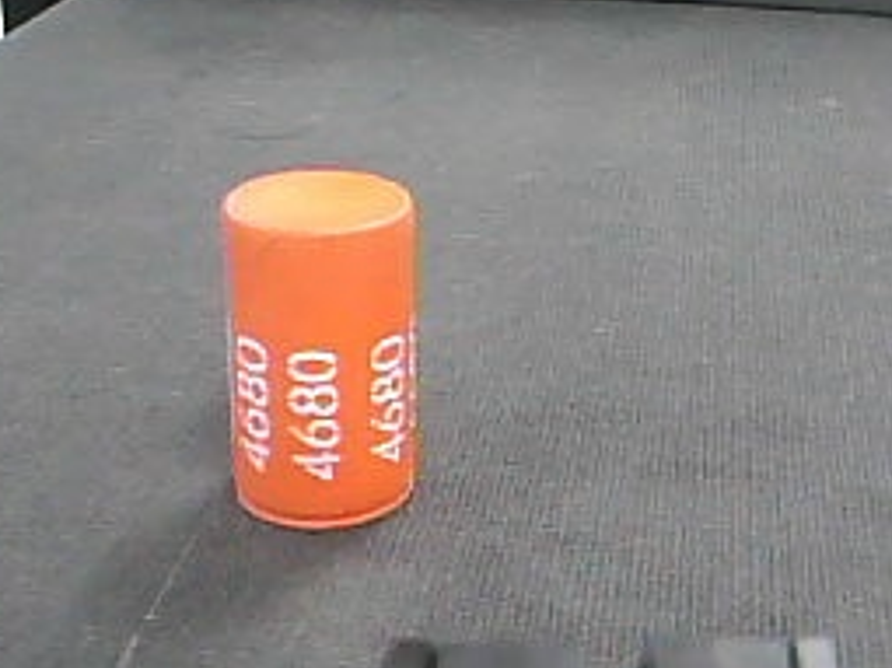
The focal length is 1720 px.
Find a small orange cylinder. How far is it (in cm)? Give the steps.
Pixel: (320, 243)
Edges: (318, 169), (318, 526)
Size in the image = 526 - 169 = 357 px
Real size: about 8.7 cm
Depth = focal length * real size / size in the image = 1720 * 8.7 / 357 = 41.9 cm
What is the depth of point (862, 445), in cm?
47.9
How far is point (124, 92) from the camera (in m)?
0.746
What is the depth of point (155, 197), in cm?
63.2
